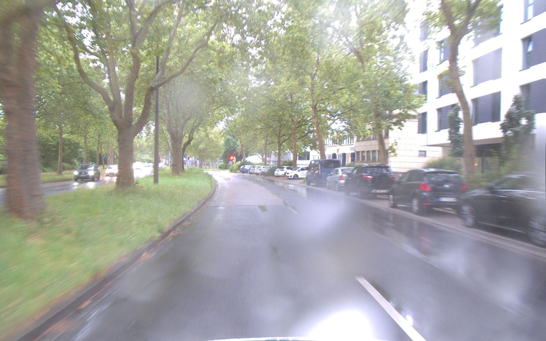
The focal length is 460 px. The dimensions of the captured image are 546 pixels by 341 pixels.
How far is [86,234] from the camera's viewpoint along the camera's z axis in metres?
8.38

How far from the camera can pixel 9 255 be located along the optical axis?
6.36 metres

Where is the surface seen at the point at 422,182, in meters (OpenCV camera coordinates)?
(4.64, 0.45, 14.69)

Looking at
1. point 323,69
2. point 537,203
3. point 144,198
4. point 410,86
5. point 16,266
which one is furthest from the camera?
point 323,69

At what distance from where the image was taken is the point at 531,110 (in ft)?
85.2

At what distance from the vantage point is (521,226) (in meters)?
9.74

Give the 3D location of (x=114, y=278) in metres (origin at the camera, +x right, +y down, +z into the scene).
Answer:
(-2.23, 1.45, 6.31)

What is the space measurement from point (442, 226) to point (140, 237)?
776 cm

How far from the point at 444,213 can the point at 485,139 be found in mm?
29172

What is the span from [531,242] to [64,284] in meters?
8.74

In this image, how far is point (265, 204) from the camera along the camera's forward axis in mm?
18916

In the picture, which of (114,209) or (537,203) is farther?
(114,209)

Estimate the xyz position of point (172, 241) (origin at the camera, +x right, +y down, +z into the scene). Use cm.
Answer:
(-222, 149, 971)

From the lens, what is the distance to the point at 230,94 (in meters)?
53.2

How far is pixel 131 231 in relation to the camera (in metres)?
8.95

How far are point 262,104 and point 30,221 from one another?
47.1m

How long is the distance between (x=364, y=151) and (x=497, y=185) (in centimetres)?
5302

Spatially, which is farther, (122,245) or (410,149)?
(410,149)

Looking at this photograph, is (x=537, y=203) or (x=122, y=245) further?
(x=537, y=203)

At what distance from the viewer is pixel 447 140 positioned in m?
42.0

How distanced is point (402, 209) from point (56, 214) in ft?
37.7

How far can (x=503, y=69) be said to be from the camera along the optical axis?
33.4 meters

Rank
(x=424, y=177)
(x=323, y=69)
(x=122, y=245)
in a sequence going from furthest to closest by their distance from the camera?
1. (x=323, y=69)
2. (x=424, y=177)
3. (x=122, y=245)
